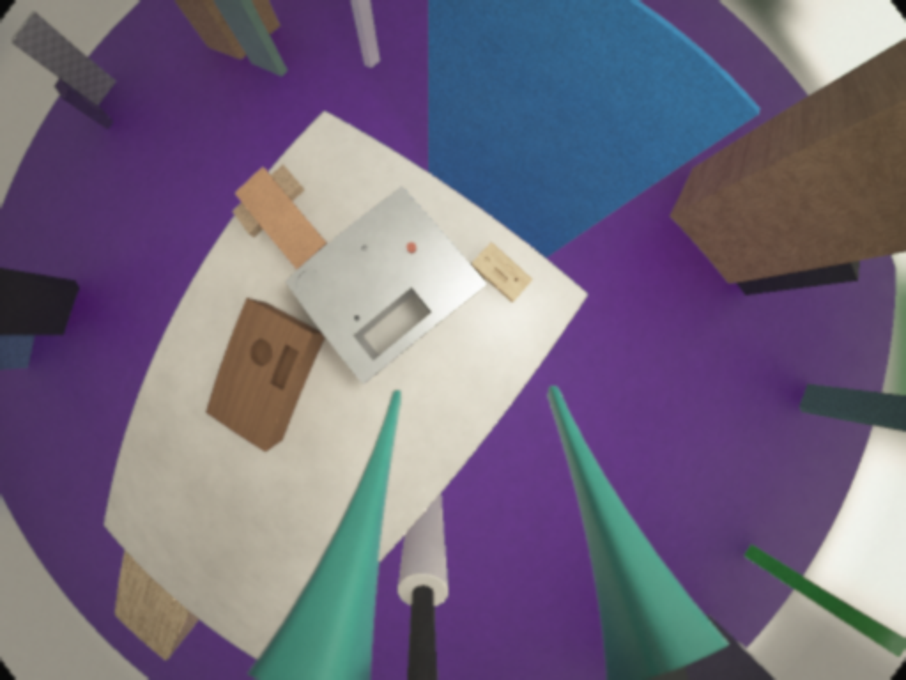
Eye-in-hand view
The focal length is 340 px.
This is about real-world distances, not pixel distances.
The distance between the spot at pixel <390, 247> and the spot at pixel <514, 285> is 19.2 cm.
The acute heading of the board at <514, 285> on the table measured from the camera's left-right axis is 41 degrees.
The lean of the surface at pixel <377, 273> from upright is 90 degrees.
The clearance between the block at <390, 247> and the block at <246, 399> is 1.3 cm.
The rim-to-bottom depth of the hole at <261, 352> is 2.0 cm.
